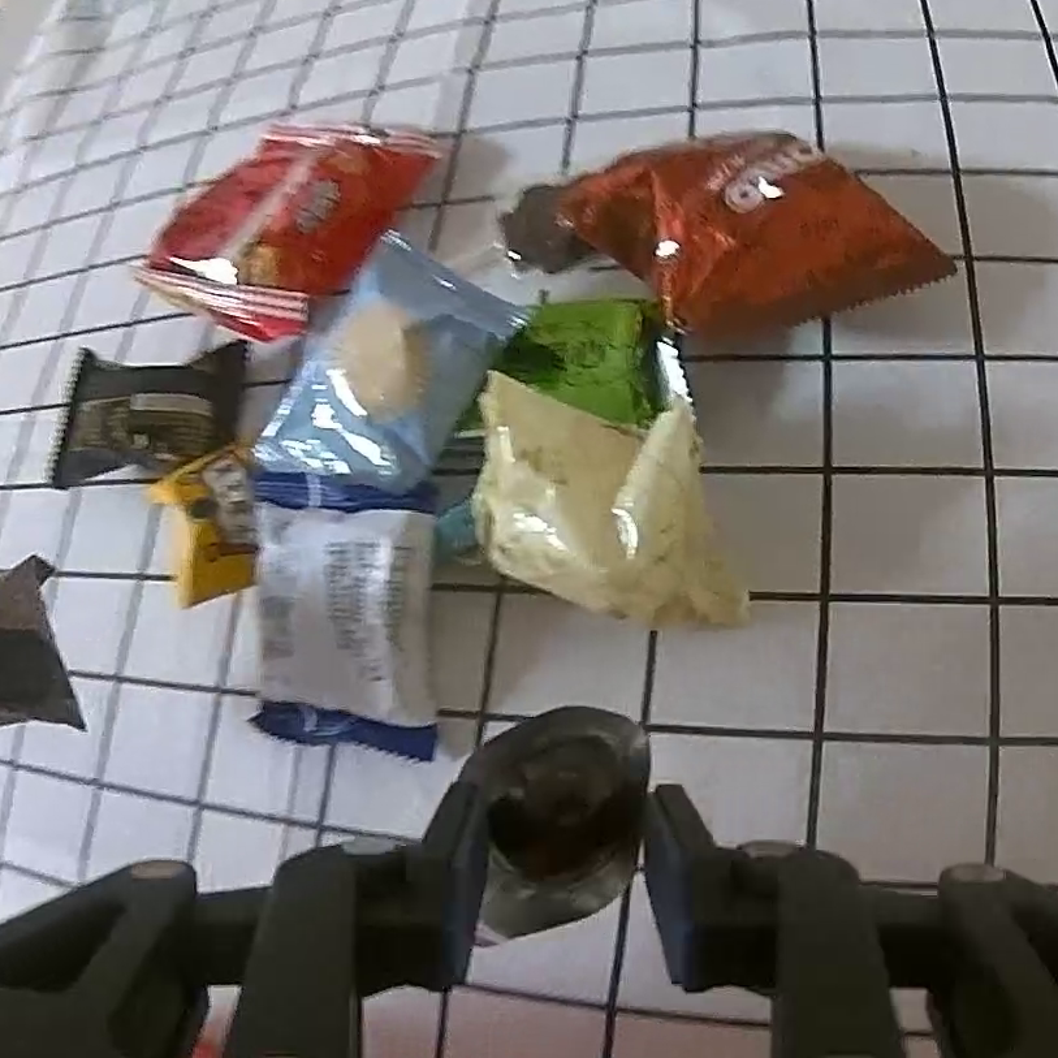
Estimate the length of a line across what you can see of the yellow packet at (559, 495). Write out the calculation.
True span ≈ 6.2 cm
Opposite edges: (476, 484), (709, 517)
Span in pixels = √((709 − 476)² + (517 − 484)²) = 235 px
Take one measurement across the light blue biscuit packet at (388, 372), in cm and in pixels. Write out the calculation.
True span ≈ 7.5 cm
Opposite edges: (323, 475), (452, 272)
Span in pixels = √((452 − 323)² + (475 − 272)²) = 241 px
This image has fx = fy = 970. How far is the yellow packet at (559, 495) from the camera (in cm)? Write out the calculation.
Depth = focal length × true span / span in pixels = 970 × 6.2 / 235 = 25.6 cm
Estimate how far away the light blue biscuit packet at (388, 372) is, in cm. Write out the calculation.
Depth = focal length × true span / span in pixels = 970 × 7.5 / 241 = 30.2 cm
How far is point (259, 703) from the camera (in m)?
0.293
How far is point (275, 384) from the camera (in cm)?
34.6
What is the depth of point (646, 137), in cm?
33.7
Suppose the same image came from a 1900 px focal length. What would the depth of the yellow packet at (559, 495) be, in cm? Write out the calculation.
Depth = focal length × true span / span in pixels = 1900 × 6.2 / 235 = 50.1 cm
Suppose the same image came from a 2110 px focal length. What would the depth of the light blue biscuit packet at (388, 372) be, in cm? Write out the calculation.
Depth = focal length × true span / span in pixels = 2110 × 7.5 / 241 = 65.7 cm
